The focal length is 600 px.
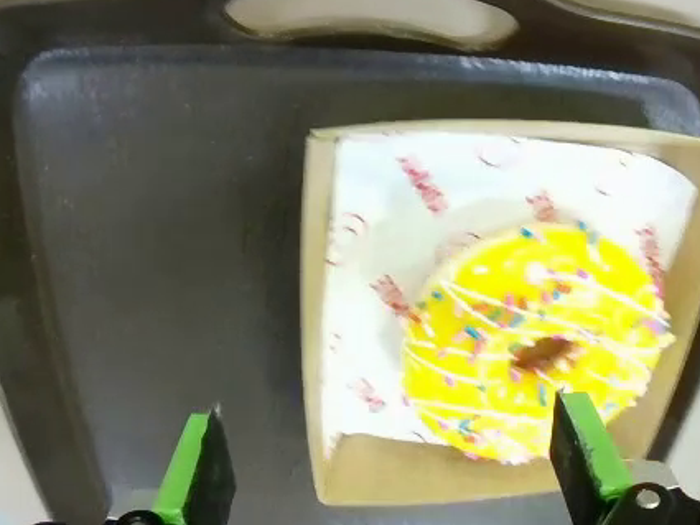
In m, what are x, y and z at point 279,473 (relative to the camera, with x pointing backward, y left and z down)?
(-0.262, 0.033, 0.097)

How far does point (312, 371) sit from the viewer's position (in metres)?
0.196

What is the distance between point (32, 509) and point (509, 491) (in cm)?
25.9

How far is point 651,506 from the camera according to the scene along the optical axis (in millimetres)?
86

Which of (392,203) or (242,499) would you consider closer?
(392,203)

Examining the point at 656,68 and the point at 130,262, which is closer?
the point at 656,68

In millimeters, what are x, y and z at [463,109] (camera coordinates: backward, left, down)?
(-188, -37, -50)

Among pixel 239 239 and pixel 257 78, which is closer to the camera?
pixel 257 78

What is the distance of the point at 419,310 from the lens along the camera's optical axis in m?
0.186

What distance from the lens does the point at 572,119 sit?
0.618ft

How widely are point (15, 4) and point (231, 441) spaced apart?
19.4 cm

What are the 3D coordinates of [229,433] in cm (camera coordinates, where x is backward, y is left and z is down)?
(-25.1, 5.3, 7.5)

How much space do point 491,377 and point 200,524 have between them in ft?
0.358

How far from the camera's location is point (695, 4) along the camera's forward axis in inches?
6.69

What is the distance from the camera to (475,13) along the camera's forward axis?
0.167 metres

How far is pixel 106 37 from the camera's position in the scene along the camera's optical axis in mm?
173

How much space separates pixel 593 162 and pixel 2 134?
207mm

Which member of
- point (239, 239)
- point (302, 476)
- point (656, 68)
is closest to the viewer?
point (656, 68)

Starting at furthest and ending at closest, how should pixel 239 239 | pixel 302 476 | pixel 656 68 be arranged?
pixel 302 476
pixel 239 239
pixel 656 68

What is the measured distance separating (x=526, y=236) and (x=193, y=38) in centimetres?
12.1

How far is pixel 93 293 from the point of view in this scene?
0.721ft

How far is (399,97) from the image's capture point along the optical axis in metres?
0.187

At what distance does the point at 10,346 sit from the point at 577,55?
236mm
